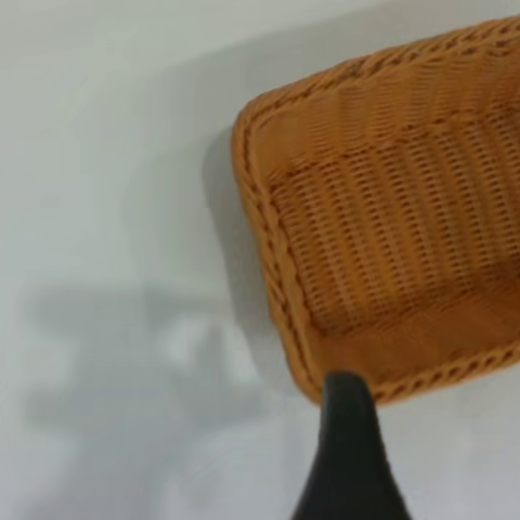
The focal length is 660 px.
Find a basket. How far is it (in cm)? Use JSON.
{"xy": [407, 176], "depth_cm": 49.7}
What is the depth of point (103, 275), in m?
0.467
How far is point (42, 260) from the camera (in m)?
0.460
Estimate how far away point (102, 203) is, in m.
0.471
